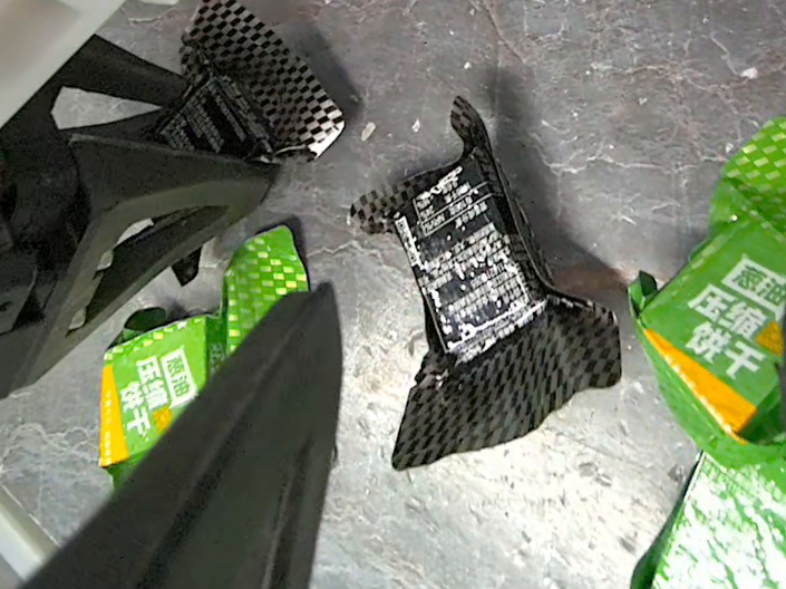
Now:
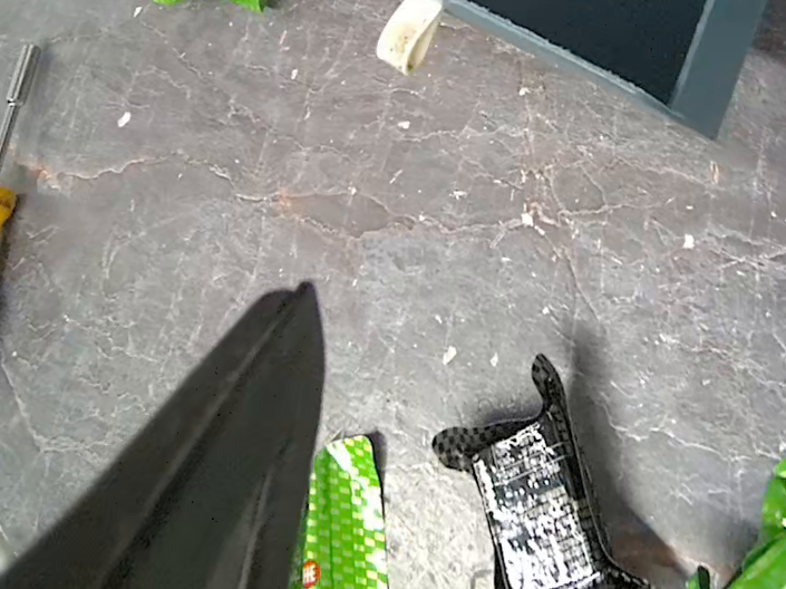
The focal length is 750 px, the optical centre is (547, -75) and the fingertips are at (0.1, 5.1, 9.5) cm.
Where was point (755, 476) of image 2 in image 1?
[701, 183]
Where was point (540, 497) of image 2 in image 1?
[468, 239]
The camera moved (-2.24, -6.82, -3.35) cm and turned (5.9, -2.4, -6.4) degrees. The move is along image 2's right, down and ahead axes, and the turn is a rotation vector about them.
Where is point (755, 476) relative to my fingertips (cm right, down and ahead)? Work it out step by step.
In image 1: (701, 183)
Lens distortion: small, but non-square pixels can throw off triangulation
Estimated depth ≈ 24.0 cm
Right of the camera ≈ 6.7 cm
Down from the camera ≈ 16.5 cm
Offset = (right, down, depth) − fingertips = (6.7, 16.5, 24.0) − (0.1, 5.1, 9.5) = (6.6, 11.4, 14.5) cm
Is that point where the fingertips would close? no
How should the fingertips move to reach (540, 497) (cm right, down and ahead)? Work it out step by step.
In image 1: (468, 239)
Lens distortion: small, but non-square pixels can throw off triangulation
Estimated depth ≈ 24.3 cm
Right of the camera ≈ -0.2 cm
Down from the camera ≈ 17.3 cm
Offset = (right, down, depth) − fingertips = (-0.2, 17.3, 24.3) − (0.1, 5.1, 9.5) = (-0.3, 12.2, 14.8) cm
Is that point where the fingertips would close? no
